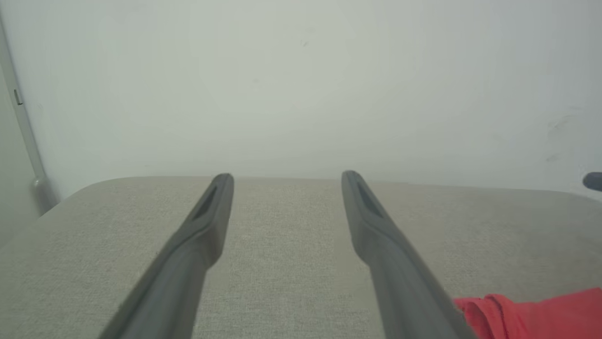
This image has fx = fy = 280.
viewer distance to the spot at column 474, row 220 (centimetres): 43.9
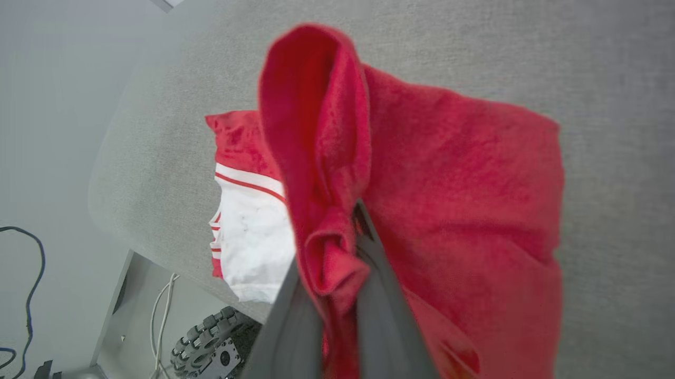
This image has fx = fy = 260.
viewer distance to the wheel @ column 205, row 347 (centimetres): 49.4
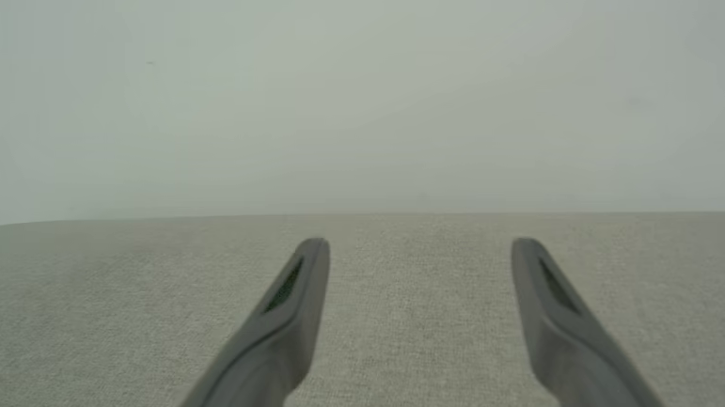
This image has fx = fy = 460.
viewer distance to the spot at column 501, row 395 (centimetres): 24.0
